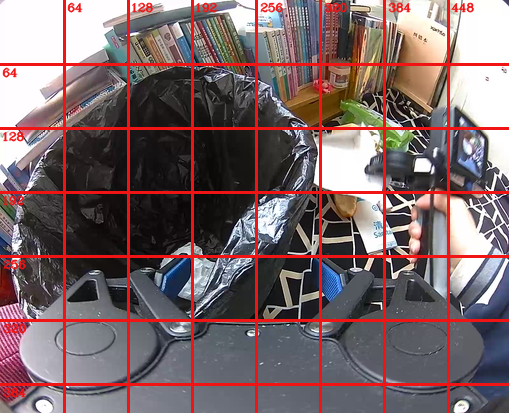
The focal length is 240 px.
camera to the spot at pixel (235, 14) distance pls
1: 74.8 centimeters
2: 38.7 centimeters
2: 38.7 centimeters
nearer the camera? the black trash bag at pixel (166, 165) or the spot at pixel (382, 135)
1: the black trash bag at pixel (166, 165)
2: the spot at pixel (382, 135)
1: the black trash bag at pixel (166, 165)
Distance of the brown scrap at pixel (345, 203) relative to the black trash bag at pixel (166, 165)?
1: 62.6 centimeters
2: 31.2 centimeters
2: 31.2 centimeters
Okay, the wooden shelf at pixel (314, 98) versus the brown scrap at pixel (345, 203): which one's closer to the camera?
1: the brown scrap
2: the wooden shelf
1: the brown scrap
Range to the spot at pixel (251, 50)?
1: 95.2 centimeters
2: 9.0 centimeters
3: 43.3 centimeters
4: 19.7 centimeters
3: 43.3 centimeters
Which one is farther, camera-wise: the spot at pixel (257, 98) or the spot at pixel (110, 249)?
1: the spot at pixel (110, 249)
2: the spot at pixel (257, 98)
1: the spot at pixel (110, 249)
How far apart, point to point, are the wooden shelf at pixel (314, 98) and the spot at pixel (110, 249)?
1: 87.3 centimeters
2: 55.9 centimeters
2: 55.9 centimeters
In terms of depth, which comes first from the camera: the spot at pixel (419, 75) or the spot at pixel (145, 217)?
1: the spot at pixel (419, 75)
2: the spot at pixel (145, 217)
2: the spot at pixel (145, 217)
